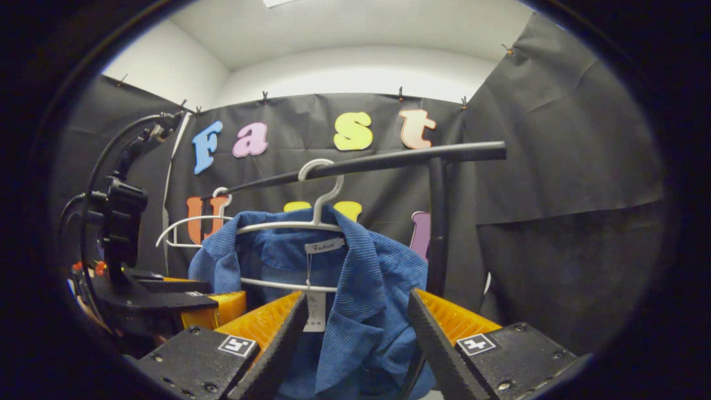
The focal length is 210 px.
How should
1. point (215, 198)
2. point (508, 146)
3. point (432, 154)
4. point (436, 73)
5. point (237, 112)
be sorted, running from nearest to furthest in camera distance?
point (432, 154), point (508, 146), point (215, 198), point (237, 112), point (436, 73)

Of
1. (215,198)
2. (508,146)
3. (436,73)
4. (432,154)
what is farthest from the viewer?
(436,73)

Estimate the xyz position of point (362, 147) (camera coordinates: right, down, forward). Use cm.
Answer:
(3.2, -28.6, 96.3)

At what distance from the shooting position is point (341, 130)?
996 millimetres

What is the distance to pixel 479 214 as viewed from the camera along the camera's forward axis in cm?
85.5

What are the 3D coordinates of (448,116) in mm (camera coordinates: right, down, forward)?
(534, -559, 1015)

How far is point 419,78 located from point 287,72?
1379mm

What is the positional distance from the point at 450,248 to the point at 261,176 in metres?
0.98

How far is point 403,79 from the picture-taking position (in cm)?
161.8

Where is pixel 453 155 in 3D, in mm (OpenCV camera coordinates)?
(93, -49, 177)

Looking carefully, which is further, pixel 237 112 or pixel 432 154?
pixel 237 112

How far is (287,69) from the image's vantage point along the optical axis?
5.725 feet

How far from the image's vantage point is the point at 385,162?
0.23m

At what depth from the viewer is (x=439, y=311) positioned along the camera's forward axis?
0.11 meters

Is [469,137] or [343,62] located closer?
[469,137]

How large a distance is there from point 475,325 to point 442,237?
110 millimetres

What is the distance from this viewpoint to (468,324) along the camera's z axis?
3.14 inches

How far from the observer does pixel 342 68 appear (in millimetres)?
1695

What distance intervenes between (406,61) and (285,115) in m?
1.65

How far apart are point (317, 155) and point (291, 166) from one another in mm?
139

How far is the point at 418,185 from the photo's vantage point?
36.13 inches

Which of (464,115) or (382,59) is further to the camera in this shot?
(382,59)

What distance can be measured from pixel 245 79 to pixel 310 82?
3.106 ft
